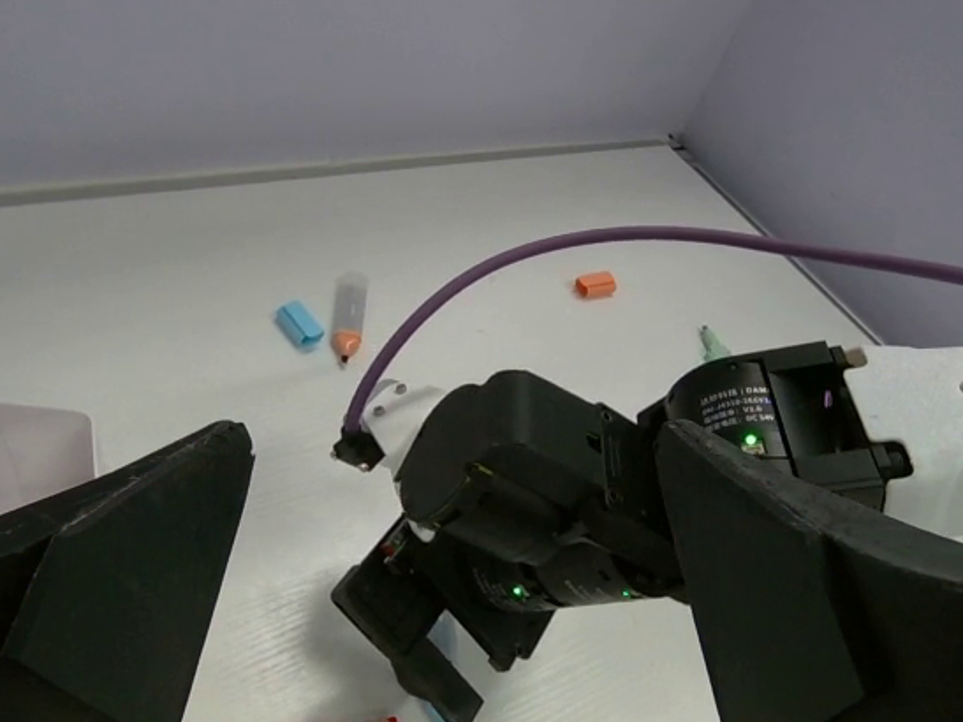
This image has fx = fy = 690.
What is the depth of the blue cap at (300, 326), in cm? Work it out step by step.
Actual span ≈ 4.3 cm
Opposite edges: (284, 306), (315, 345)
Apparent span = √((315 - 284)² + (345 - 306)²) = 50 px
Distance from the camera = focal length × actual span / apparent span = 690 × 4.3 / 50 = 59.3 cm
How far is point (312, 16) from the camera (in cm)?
63.4
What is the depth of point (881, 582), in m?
0.068
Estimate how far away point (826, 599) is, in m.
0.079
